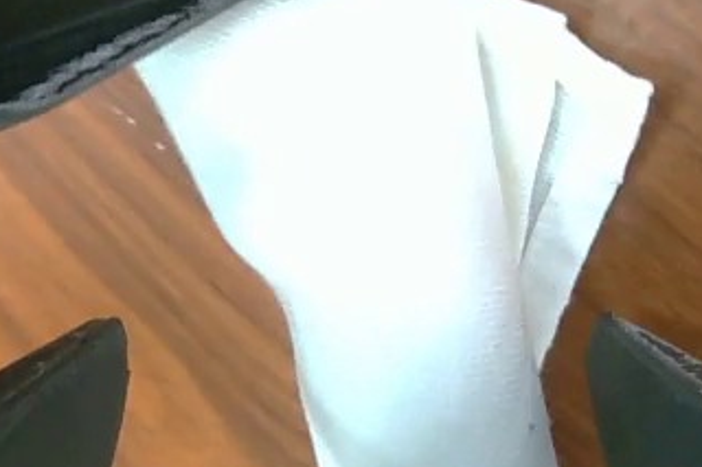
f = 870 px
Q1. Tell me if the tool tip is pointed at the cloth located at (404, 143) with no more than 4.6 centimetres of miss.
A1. Yep

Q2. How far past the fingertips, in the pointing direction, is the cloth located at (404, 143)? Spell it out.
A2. Two centimetres

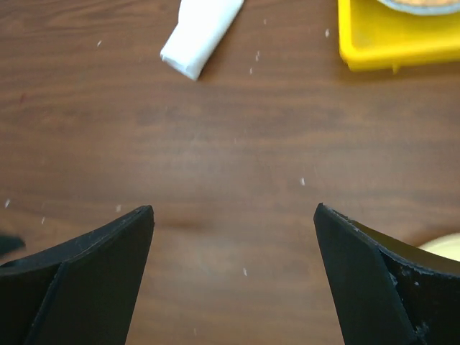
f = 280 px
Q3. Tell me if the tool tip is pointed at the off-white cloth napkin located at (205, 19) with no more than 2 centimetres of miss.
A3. Nope

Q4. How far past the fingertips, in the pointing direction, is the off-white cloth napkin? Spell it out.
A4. Thirty-two centimetres

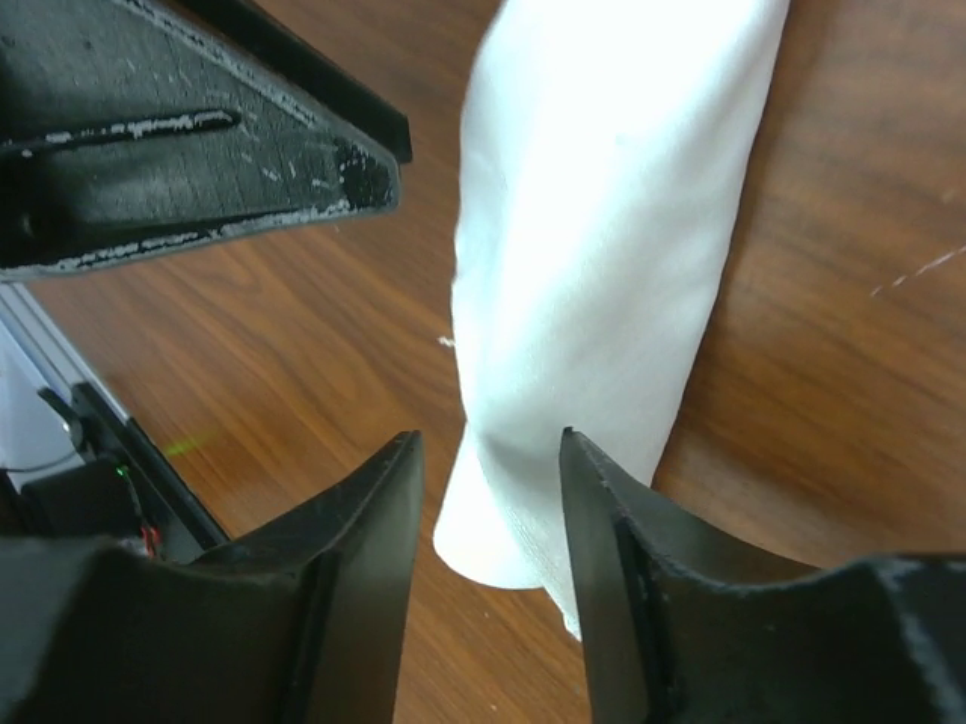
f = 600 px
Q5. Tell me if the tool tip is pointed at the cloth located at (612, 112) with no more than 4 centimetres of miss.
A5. Nope

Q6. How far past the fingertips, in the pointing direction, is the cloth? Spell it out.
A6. Five centimetres

